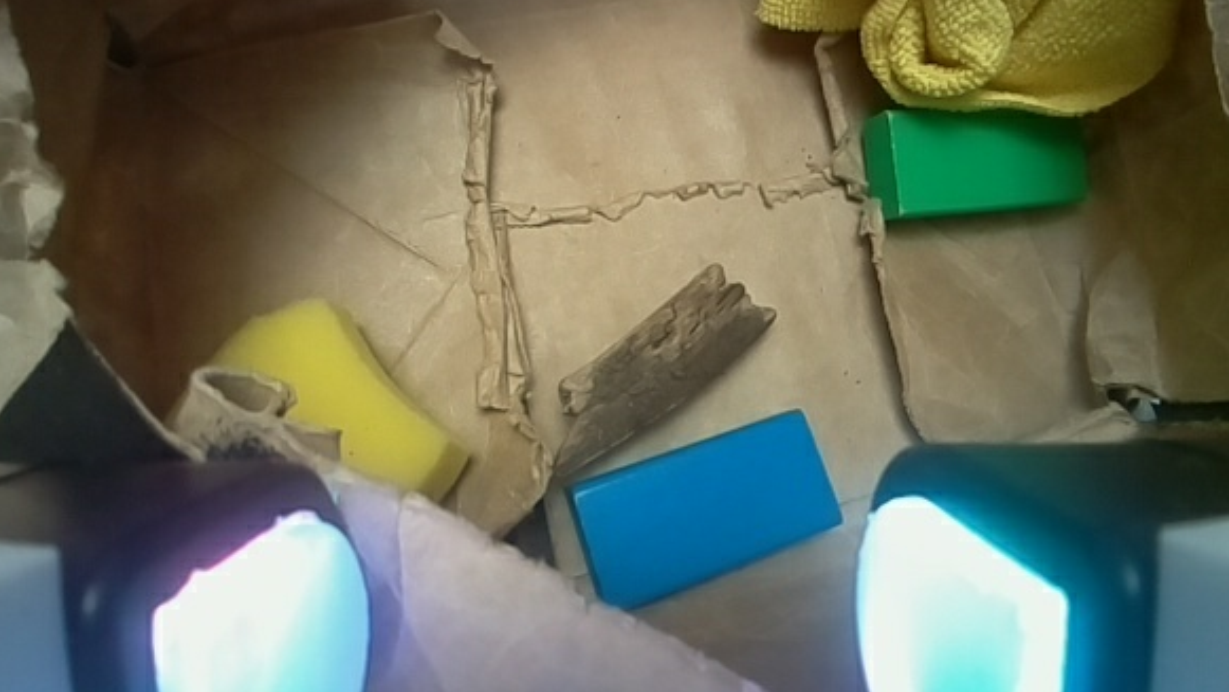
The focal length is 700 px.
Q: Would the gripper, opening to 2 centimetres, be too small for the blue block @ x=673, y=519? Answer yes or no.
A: Yes.
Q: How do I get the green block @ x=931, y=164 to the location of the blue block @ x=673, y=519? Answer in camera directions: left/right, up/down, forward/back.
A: 7.3 centimetres to the left, 8.9 centimetres down, 1.9 centimetres back.
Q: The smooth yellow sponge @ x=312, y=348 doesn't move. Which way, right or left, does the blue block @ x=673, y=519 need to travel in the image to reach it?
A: Left.
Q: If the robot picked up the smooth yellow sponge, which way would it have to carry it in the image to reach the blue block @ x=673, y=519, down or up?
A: Down.
